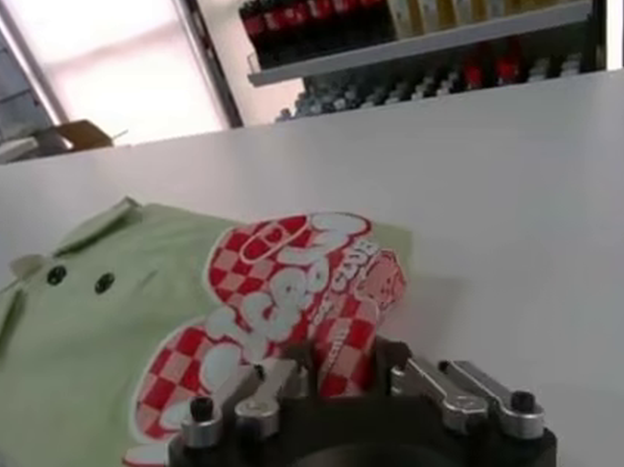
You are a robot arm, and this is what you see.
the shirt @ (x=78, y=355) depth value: 0.265 m
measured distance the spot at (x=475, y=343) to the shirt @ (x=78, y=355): 0.205 m
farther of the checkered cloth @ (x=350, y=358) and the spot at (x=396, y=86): the spot at (x=396, y=86)
